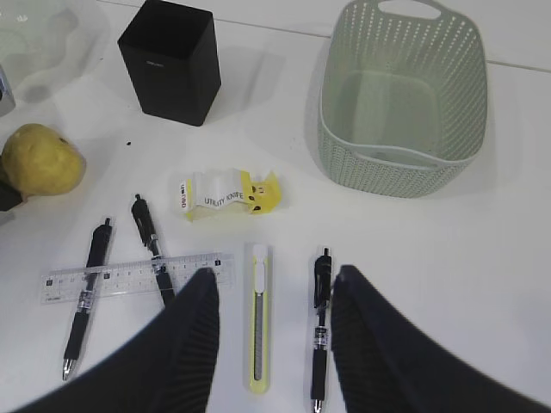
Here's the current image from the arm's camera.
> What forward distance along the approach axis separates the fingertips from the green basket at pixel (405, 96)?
41 cm.
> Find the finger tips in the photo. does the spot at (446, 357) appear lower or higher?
Lower.
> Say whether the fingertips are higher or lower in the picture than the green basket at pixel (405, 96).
Lower.
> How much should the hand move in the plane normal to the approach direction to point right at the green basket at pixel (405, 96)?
17 cm to the right, 4 cm down.
